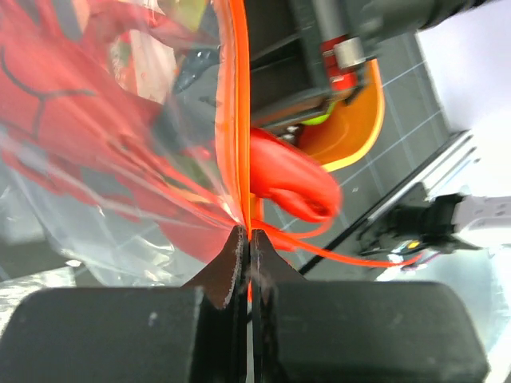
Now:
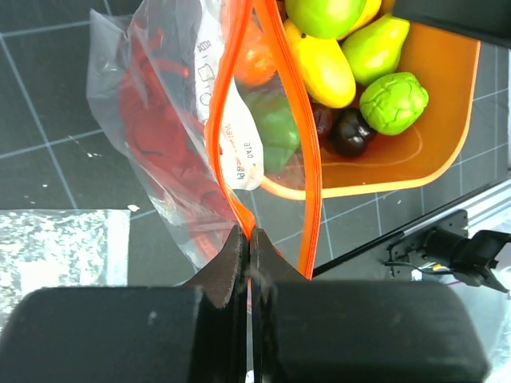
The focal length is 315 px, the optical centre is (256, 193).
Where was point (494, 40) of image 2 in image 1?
moved
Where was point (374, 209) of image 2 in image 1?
hidden
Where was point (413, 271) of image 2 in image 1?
[390, 255]
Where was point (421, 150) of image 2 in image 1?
[349, 130]
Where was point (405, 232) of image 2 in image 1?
[370, 218]
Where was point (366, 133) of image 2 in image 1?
[295, 128]
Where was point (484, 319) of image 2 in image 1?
[474, 284]
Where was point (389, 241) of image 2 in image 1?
[357, 231]
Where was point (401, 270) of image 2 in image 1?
[377, 257]
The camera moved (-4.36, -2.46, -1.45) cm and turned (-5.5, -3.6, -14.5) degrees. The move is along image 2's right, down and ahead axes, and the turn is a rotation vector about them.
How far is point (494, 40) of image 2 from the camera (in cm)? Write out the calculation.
Same point in image 1: it moved, so can't triangulate
Depth by eye ≈ 15.0 cm
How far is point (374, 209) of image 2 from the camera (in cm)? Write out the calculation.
Same point in image 1: hidden, so can't triangulate
Depth by eye ≈ 53.1 cm
